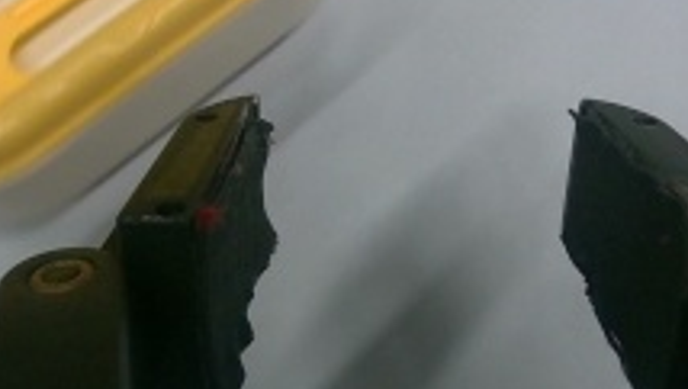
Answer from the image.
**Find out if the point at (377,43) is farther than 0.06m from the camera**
Yep

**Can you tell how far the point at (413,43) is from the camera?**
It's about 14.6cm away.

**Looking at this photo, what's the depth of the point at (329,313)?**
I'd estimate 13.2cm.

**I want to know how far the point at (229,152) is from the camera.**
I'd estimate 8.7cm.

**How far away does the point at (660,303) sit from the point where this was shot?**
7.6cm or so.

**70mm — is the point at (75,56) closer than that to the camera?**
Nope

